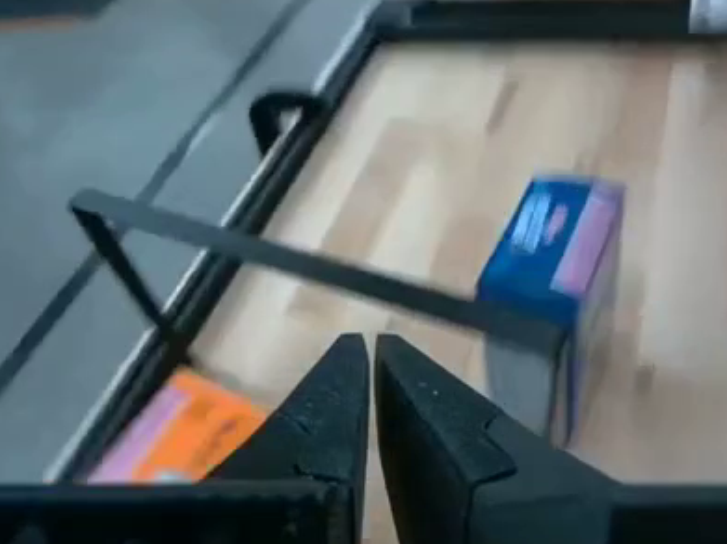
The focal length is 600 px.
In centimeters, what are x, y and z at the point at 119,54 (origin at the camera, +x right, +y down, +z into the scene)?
(-113.8, -101.5, 269.2)

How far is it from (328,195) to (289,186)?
0.038 meters

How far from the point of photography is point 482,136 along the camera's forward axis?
0.500 metres

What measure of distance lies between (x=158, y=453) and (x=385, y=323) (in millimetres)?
160

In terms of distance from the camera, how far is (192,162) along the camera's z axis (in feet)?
6.648

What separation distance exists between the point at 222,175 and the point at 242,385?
5.445 feet

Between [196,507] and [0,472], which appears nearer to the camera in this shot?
[196,507]

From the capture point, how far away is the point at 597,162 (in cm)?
45.6

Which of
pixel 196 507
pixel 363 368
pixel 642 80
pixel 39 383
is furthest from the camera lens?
pixel 39 383

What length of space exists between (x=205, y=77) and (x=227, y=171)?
27.04 inches

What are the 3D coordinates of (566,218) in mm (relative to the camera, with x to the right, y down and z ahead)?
(84, -23, 258)

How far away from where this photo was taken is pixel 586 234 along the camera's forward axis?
253mm

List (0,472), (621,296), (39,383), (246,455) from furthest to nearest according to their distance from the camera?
(39,383), (0,472), (621,296), (246,455)

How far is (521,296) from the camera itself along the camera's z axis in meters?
0.243

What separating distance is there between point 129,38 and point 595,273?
3.050 meters

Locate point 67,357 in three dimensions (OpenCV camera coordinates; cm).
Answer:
(-78.5, 22.7, 154.2)

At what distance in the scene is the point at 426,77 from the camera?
0.572 metres

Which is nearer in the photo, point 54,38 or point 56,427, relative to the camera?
point 56,427

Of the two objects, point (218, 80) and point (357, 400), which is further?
point (218, 80)

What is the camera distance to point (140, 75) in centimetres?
253.2

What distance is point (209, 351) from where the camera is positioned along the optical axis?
404 mm

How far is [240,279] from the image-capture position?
443 mm

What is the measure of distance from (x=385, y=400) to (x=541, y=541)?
0.150 feet
